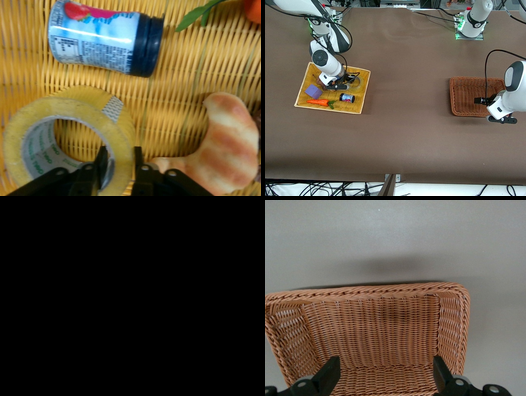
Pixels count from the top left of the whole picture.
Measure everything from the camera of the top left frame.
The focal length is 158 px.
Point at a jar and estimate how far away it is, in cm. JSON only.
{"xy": [102, 38], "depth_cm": 10.9}
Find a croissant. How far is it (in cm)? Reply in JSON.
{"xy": [228, 139], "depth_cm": 14.2}
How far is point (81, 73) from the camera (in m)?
0.166
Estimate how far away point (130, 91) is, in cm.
16.8
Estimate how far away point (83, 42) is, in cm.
11.1
